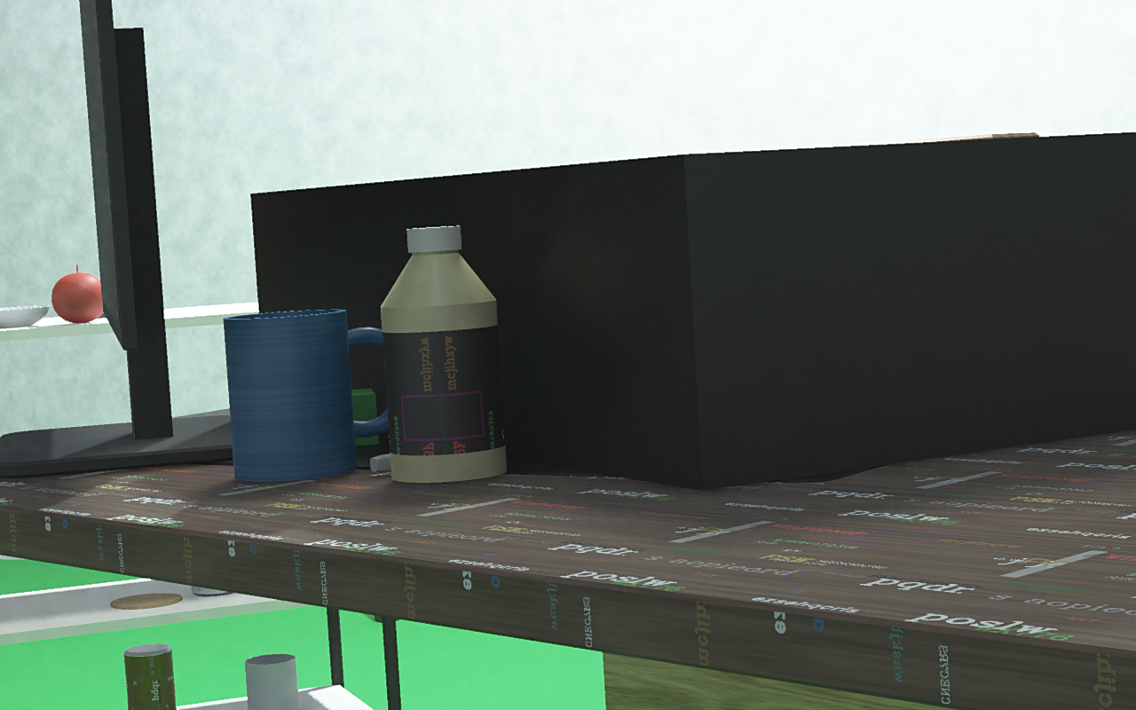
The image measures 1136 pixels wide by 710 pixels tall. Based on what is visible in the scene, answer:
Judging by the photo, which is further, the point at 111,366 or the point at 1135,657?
the point at 111,366

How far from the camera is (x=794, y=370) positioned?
3.650 feet

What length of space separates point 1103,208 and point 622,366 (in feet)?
0.970

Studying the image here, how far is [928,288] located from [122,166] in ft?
1.445

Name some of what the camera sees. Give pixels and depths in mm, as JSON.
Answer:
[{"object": "monitor", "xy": [151, 354], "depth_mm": 1418}, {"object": "bottle", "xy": [442, 366], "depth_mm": 1178}]

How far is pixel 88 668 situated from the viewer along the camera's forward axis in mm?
4492

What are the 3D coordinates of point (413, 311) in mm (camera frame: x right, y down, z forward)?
(-85, -24, 1178)

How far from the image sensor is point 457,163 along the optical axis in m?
5.389

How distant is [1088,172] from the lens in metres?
1.207

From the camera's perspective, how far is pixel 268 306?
62.41 inches

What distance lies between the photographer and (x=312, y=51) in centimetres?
552.8

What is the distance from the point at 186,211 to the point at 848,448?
15.623 feet

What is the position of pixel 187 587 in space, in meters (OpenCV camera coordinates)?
(-0.536, 0.328, 3.026)

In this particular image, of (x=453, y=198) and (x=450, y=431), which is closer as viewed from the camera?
(x=450, y=431)

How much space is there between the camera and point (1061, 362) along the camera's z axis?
120.2 cm

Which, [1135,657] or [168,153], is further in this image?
[168,153]

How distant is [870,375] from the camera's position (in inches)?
44.75
